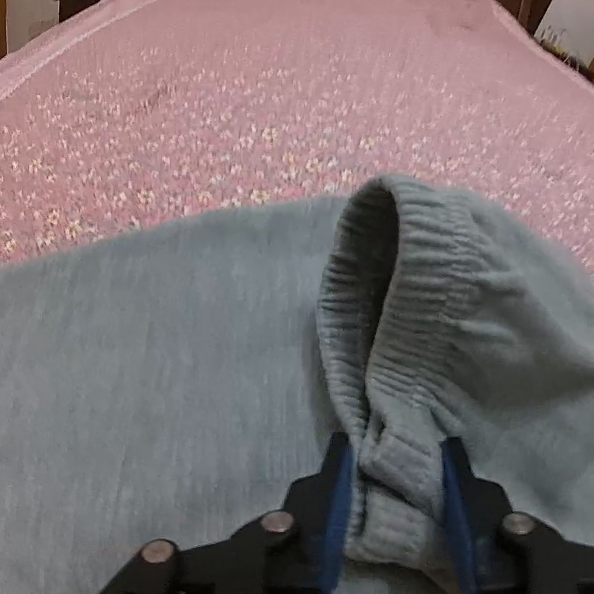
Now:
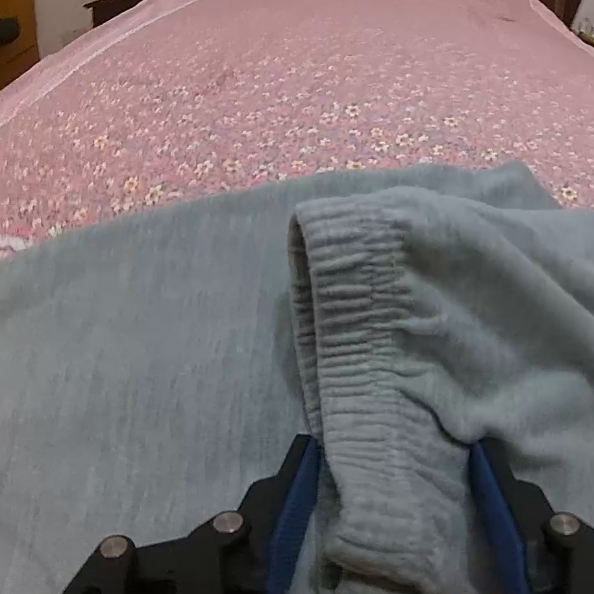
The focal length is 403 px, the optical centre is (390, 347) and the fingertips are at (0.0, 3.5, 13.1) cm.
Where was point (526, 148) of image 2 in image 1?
[443, 168]
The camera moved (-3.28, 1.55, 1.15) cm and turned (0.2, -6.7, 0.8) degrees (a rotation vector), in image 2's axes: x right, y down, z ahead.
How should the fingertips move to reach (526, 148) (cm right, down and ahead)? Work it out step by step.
Same point in image 1: (443, 168)
Lens distortion: too large to triangulate
Depth ~ 27.5 cm
Right of the camera ~ 10.7 cm
Down from the camera ~ -15.7 cm
Offset = (right, down, depth) - fingertips = (10.7, -15.7, 27.5) - (0.0, 3.5, 13.1) = (10.7, -19.2, 14.4) cm
Between the fingers? no
